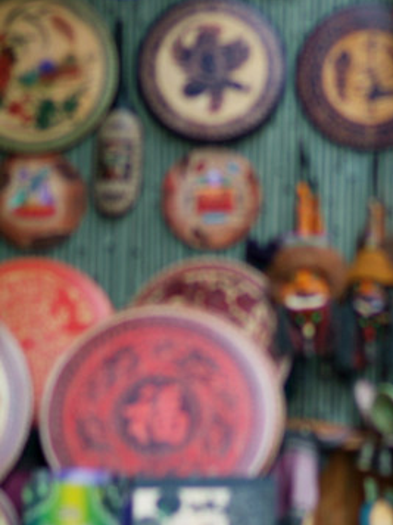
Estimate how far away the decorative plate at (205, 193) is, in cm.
830.0
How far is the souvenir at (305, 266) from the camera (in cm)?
824.0
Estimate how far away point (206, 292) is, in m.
8.200
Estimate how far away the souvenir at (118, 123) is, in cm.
827.0
